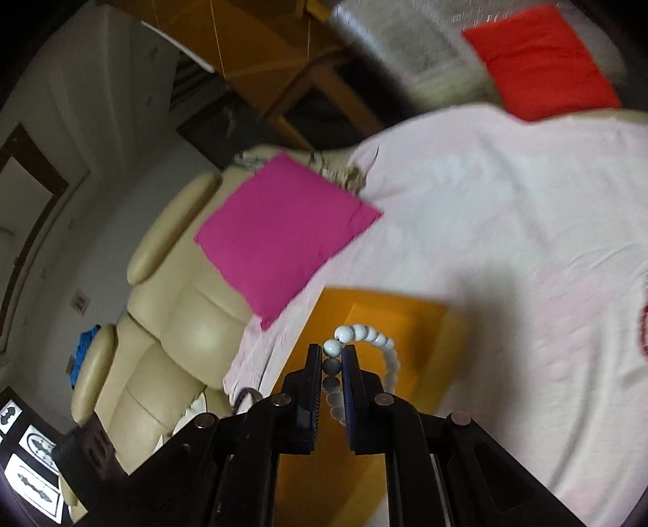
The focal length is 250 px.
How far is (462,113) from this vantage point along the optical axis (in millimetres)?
423

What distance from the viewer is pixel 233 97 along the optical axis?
3576 mm

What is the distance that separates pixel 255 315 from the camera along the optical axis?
0.65 m

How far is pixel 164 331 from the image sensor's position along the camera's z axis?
0.68m

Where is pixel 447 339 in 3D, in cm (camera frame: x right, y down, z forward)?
(10.4, 4.7, 19.7)

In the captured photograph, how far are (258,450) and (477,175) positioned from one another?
49.9 centimetres

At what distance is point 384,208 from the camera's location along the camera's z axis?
0.56m

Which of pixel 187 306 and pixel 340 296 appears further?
pixel 187 306

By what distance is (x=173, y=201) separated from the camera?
0.77 meters

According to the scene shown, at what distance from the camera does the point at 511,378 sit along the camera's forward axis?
17.2 cm

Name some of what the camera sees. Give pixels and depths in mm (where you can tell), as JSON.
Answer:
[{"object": "white bead bracelet", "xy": [367, 339]}, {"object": "pink cushion", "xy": [280, 235], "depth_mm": 565}]

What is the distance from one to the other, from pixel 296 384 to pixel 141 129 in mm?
4490

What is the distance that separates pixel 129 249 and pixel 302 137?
3.69 m

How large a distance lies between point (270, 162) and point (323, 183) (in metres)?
0.20

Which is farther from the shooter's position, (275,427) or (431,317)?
(431,317)

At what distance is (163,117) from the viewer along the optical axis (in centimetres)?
278.6

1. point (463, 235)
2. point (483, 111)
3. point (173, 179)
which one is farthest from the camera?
point (173, 179)

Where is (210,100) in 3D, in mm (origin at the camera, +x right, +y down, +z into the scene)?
(-2239, -3550, 3401)
